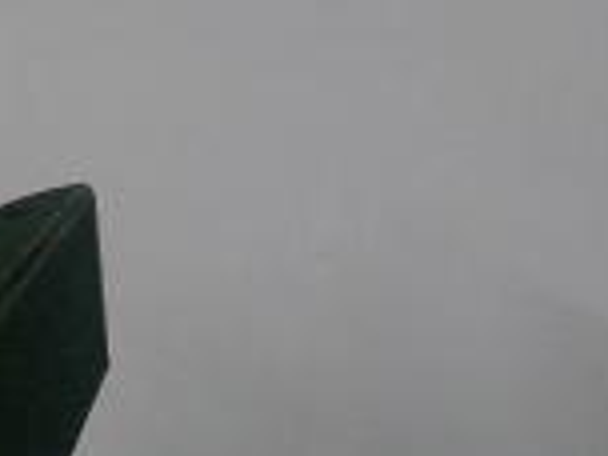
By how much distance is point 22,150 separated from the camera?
8.38 inches

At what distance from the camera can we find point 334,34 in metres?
0.23

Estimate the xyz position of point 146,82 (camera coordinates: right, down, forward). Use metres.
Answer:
(-0.041, -0.038, 0.227)

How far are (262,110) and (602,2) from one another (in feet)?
0.31

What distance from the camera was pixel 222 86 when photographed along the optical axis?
0.727 ft

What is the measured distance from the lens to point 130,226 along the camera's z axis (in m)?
0.19

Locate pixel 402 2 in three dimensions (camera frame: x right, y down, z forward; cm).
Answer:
(2.7, -6.3, 24.0)

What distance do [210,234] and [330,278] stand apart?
0.03m

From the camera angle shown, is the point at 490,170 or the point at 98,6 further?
the point at 98,6

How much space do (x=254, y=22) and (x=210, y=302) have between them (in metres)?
0.10

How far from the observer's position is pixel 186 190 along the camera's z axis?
0.20 metres

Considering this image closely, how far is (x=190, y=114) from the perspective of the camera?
8.48 inches

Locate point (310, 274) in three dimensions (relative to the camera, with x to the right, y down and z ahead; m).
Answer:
(0.001, 0.009, 0.174)

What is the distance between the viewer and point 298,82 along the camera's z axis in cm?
22.0

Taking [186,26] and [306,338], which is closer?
[306,338]

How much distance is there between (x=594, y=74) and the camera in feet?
0.68

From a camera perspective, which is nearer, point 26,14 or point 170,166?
point 170,166

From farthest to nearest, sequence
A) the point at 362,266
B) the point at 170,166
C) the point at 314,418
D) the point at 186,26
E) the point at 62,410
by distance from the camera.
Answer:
1. the point at 186,26
2. the point at 170,166
3. the point at 362,266
4. the point at 314,418
5. the point at 62,410

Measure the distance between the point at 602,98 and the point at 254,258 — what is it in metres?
0.09

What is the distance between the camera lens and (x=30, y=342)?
3.08 inches

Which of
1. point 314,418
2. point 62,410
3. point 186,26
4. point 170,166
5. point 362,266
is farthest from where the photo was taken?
point 186,26

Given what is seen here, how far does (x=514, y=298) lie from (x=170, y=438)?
68 millimetres

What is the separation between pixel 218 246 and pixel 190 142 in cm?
3.6
